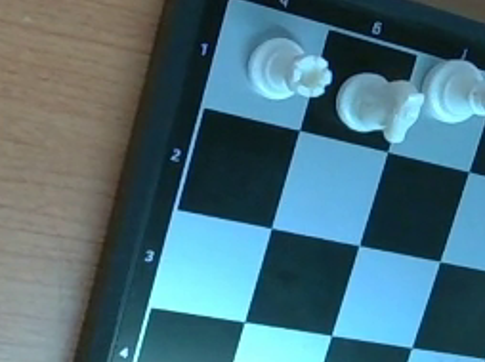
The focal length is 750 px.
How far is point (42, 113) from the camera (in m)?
0.224
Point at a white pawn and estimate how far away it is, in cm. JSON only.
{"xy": [373, 103], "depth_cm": 21.5}
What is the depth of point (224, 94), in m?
0.219
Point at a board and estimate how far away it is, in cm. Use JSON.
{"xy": [335, 313], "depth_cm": 24.5}
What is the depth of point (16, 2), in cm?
21.5
